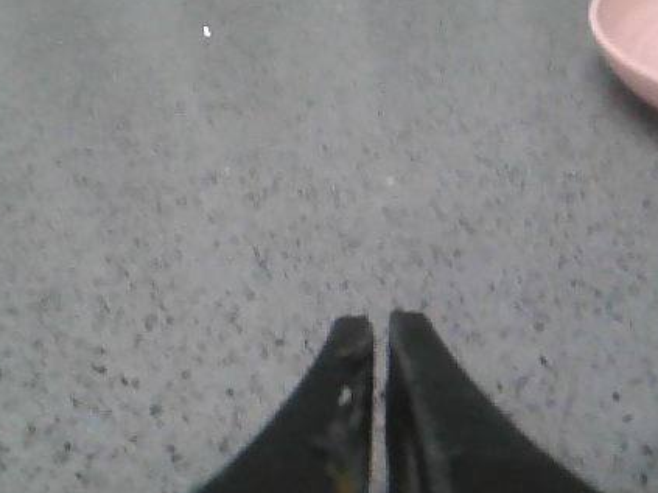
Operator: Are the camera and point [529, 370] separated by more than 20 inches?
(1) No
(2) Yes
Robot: (1) No
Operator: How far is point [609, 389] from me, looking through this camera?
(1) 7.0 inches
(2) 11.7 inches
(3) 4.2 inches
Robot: (1) 7.0 inches
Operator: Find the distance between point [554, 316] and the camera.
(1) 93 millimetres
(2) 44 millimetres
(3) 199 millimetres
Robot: (3) 199 millimetres
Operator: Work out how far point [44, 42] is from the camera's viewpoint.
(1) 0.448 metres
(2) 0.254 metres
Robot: (1) 0.448 metres
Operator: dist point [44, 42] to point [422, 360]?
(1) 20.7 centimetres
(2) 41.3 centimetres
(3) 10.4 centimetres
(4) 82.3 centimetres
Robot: (2) 41.3 centimetres
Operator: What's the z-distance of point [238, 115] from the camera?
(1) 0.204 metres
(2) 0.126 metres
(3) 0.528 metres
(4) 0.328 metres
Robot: (4) 0.328 metres
